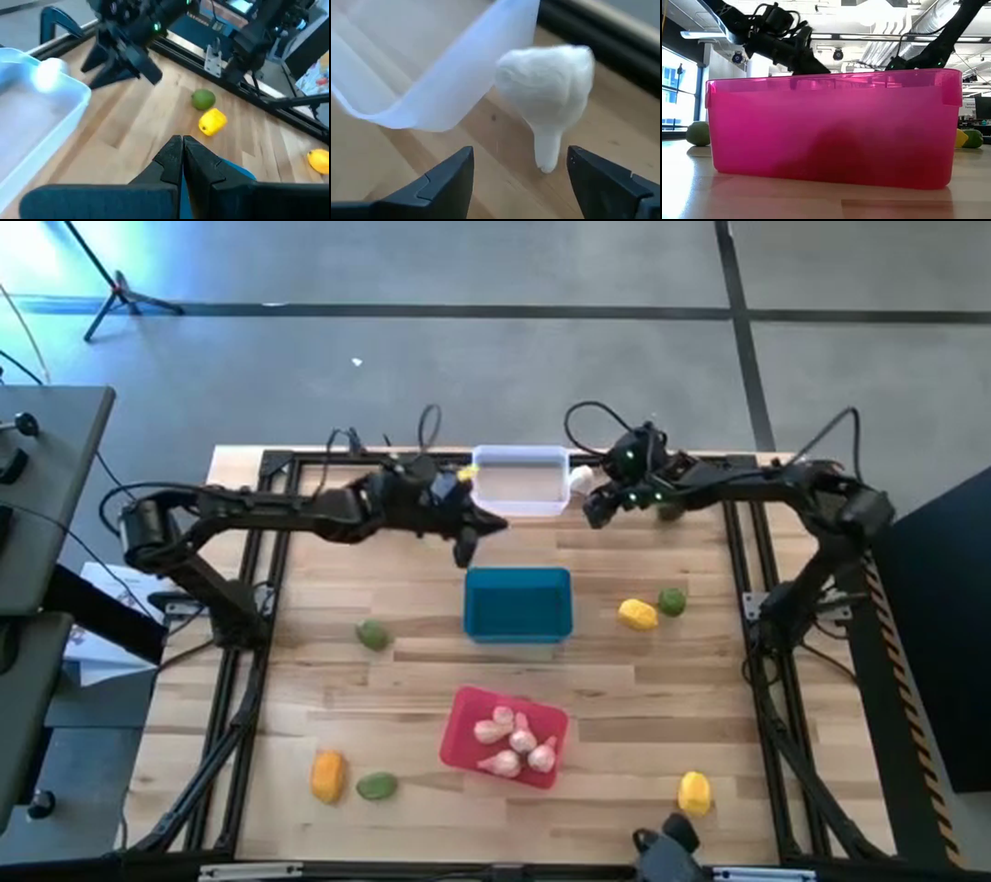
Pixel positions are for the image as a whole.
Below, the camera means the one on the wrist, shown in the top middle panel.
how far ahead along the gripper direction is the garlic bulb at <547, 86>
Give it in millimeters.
7 millimeters
